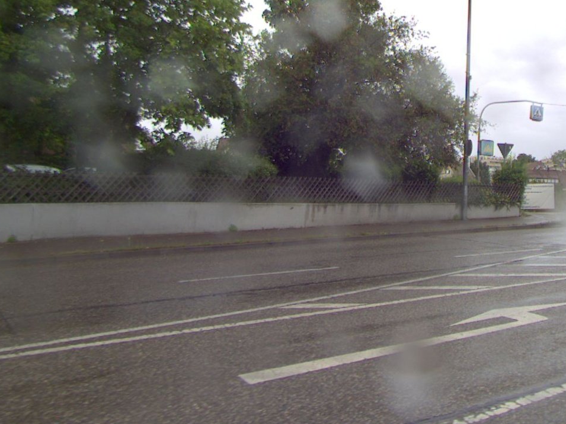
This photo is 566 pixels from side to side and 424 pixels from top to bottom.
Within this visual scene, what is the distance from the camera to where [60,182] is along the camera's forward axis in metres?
15.7

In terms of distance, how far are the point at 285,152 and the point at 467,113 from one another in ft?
26.4

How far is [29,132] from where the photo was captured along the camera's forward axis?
14531 millimetres

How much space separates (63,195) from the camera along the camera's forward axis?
1578 centimetres

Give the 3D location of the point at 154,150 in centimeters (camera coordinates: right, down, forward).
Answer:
(-371, -175, 1767)

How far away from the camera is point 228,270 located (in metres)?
9.73

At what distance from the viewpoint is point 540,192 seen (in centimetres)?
3990

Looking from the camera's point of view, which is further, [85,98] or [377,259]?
[85,98]

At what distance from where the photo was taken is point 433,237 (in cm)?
1481

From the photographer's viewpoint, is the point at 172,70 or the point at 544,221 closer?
the point at 172,70

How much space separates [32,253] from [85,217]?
117 inches

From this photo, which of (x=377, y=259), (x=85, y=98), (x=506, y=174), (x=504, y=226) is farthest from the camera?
(x=506, y=174)

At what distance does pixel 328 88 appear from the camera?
70.7ft

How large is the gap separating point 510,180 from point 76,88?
16352mm

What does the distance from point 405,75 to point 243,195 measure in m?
7.03

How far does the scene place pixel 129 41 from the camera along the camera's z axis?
14.1 m

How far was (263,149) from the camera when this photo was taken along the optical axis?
22.6 m

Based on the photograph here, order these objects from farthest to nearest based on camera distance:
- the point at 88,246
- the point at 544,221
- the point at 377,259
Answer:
the point at 544,221
the point at 88,246
the point at 377,259

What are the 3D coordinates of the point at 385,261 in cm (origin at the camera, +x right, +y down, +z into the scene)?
(191, 89, 1075)

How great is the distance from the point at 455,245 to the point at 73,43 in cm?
1013

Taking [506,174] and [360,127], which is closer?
[360,127]

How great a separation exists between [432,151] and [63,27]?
12103 millimetres

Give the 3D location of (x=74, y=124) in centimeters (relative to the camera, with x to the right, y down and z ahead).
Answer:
(-496, -205, 1465)
